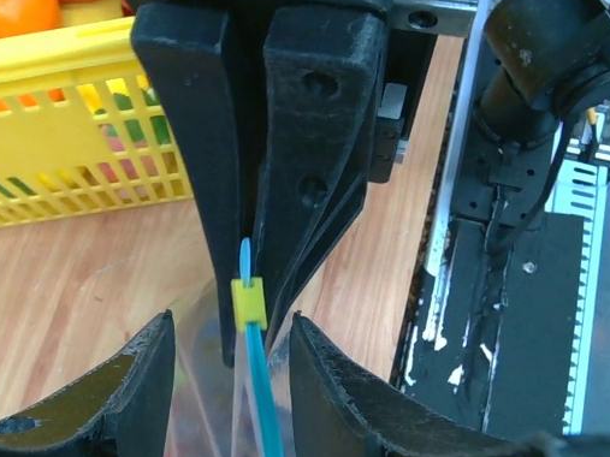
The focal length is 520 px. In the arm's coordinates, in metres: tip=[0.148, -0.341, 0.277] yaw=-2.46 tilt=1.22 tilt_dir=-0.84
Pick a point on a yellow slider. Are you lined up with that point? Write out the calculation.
Yellow slider: at (248, 302)
Spot straight below the gripper: (234, 330)
Offset right in the picture ~ 0.004 m
Offset up in the picture ~ 0.007 m
Picture right, in the arm's axes = (cos(yaw), sin(yaw)) = (cos(-2.46), sin(-2.46)) = (-0.777, -0.630)
Picture up, in the arm's axes = (-sin(yaw), cos(yaw)) = (0.630, -0.777)
Move = offset right * picture right + offset up * picture up = 0.004 * (-0.777, -0.630) + 0.007 * (0.630, -0.777) = (0.001, -0.008) m
Goal = tip + move = (0.148, -0.341) + (0.001, -0.008) = (0.149, -0.349) m
Length of the move = sqrt(0.001**2 + (-0.008)**2) = 0.008 m
Lined up (within 0.02 m)? 0.008 < 0.02, so yes
